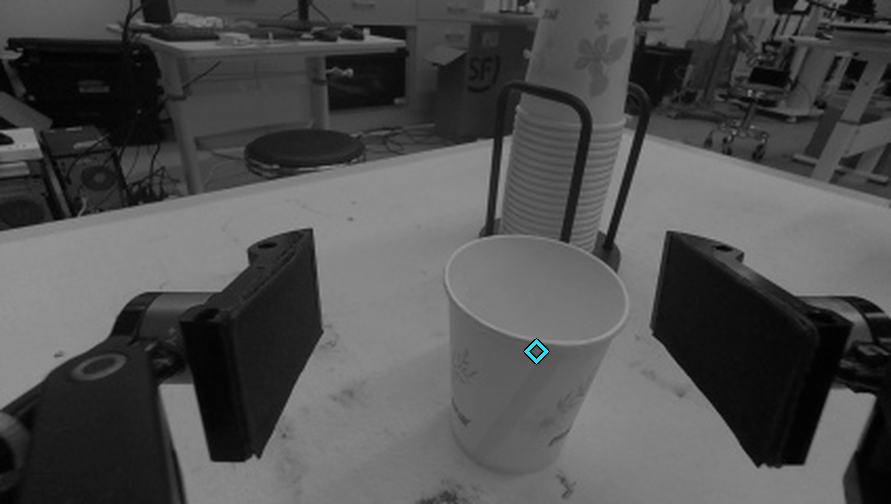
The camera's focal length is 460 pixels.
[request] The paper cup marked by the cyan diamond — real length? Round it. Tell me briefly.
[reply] 4 inches, roughly.
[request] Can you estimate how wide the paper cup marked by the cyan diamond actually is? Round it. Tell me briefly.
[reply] 2 inches wide.
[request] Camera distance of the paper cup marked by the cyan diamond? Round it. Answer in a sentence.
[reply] It's 6 inches away.
